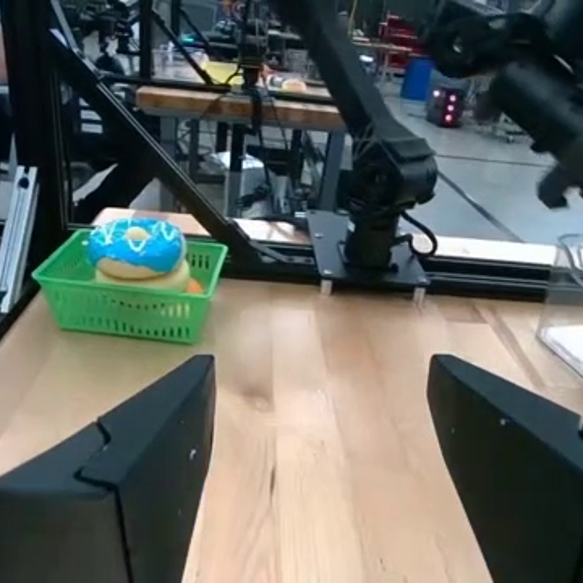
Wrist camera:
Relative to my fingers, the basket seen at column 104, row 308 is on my left.
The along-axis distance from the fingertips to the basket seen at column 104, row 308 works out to 31 centimetres.
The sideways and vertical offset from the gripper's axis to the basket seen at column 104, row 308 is 16 centimetres to the left and 12 centimetres down.
